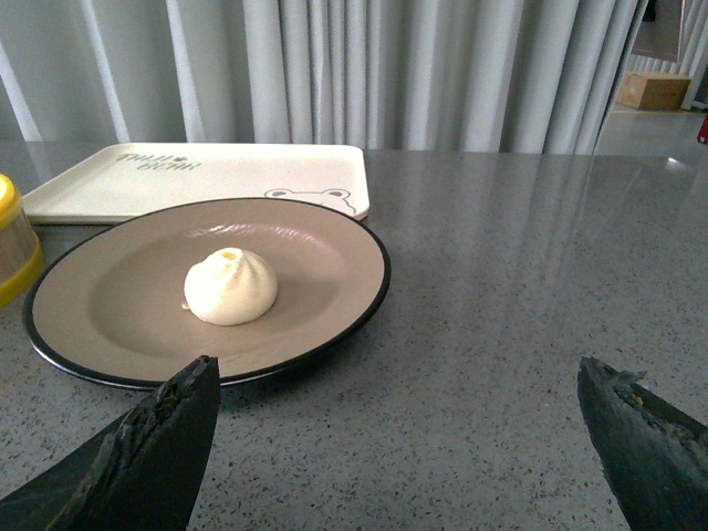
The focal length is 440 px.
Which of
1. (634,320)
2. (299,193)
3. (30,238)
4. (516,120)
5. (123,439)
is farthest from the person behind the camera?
(516,120)

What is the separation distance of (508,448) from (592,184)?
482 mm

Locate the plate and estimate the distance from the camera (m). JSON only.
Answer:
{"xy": [112, 300], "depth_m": 0.287}

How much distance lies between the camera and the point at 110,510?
6.2 cm

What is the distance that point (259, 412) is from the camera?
24.7 cm

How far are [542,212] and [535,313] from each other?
0.691 ft

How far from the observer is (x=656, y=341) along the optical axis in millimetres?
304

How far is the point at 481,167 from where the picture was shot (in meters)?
0.649

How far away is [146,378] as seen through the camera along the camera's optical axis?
202 millimetres

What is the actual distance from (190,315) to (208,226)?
10.7cm

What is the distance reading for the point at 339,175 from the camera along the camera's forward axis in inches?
23.46

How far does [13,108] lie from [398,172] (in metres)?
0.628

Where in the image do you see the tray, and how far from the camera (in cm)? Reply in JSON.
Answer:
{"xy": [200, 178], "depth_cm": 58.5}

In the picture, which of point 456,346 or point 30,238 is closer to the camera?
point 456,346

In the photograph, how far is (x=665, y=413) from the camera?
0.078m

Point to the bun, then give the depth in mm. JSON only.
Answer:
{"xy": [230, 285], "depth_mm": 265}

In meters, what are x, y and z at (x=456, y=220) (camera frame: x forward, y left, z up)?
(0.479, -0.111, 0.055)

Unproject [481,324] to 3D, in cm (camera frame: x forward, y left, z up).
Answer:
(31.8, -9.2, -3.9)

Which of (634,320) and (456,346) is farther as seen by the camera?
(634,320)

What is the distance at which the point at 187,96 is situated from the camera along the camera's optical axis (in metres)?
0.674
